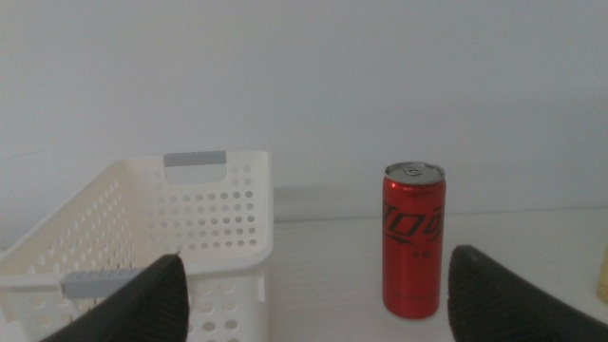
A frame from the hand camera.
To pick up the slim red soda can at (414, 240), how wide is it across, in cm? 5.5 centimetres
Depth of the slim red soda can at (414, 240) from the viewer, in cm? 39.5 centimetres
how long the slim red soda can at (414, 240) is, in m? 0.158 metres
